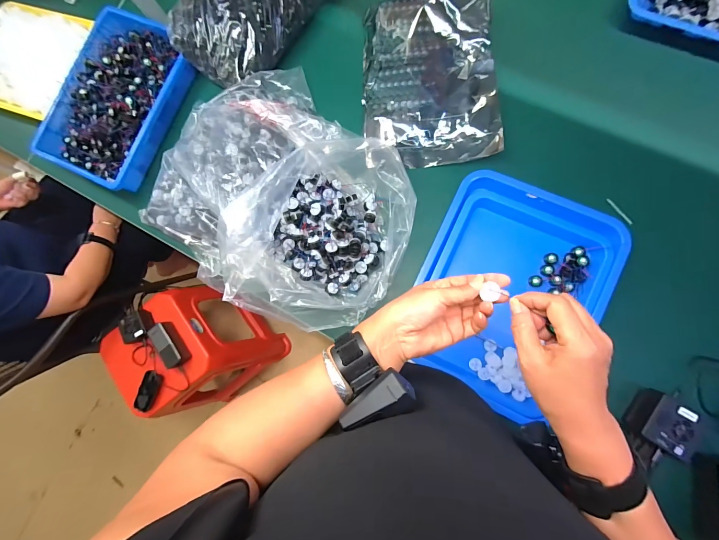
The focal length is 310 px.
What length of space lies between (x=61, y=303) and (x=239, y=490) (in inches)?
35.34

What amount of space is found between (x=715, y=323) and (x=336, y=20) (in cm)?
95.4

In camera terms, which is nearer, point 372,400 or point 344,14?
point 372,400

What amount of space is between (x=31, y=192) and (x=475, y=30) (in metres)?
1.305

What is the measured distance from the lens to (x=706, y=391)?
0.519 m

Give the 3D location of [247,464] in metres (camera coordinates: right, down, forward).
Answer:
(-0.094, 0.163, 0.264)

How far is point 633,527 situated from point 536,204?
46.7 centimetres

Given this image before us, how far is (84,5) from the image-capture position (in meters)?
0.859

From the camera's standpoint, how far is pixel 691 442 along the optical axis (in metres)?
0.477

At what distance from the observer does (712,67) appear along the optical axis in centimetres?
59.9

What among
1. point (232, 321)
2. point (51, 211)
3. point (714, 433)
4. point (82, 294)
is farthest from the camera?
point (232, 321)

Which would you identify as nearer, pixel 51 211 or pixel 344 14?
pixel 344 14

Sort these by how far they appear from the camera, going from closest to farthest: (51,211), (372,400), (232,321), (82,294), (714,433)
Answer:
(372,400) → (714,433) → (82,294) → (51,211) → (232,321)

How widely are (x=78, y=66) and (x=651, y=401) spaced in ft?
4.295

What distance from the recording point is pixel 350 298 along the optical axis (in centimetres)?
58.7

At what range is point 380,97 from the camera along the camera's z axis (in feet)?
2.078

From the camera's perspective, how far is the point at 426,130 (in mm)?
613

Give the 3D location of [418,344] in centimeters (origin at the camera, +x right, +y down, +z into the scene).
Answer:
(5.9, 7.5, 31.7)

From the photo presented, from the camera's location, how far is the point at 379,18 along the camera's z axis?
629 millimetres

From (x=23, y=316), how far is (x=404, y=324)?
1020 mm

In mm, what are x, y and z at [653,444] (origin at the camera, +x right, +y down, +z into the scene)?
(466, 276, 497)

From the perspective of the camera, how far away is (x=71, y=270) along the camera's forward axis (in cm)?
84.3

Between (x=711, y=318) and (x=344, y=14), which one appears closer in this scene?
(x=711, y=318)
